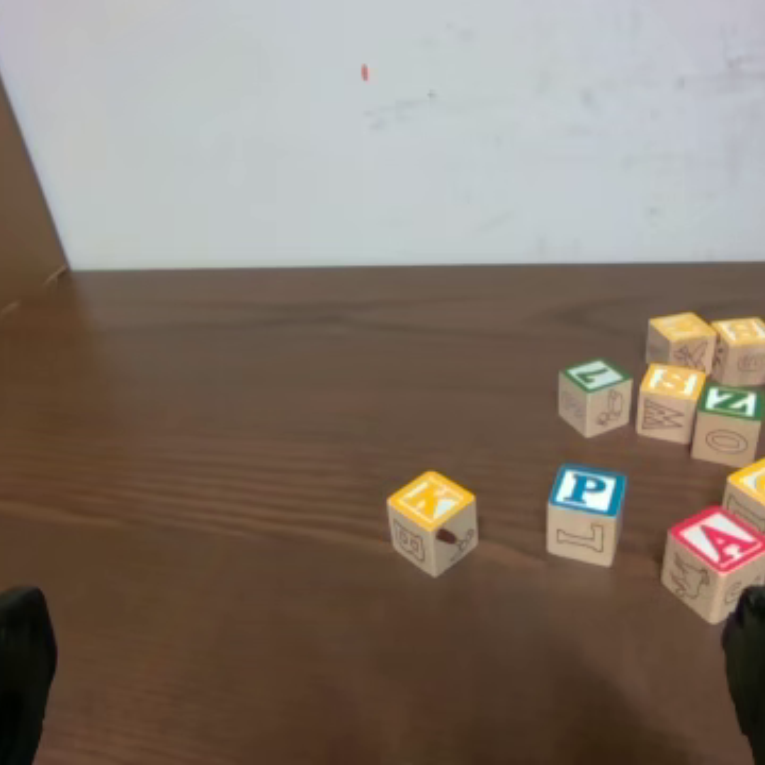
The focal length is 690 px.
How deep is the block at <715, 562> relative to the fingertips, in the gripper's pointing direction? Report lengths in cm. 13.8
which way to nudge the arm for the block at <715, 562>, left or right right
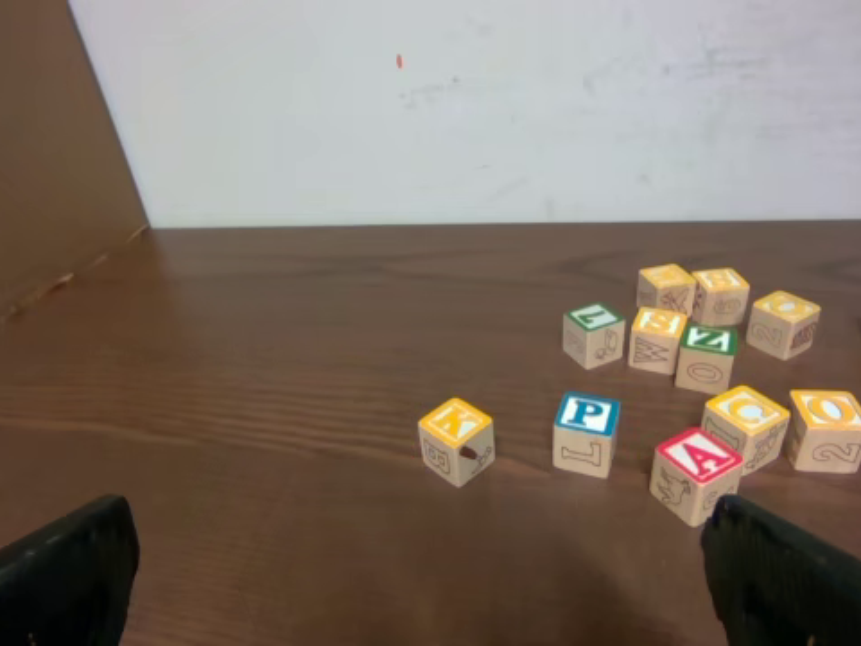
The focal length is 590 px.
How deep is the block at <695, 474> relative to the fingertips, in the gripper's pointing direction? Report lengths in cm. 13.8
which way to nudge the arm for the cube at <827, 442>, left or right right
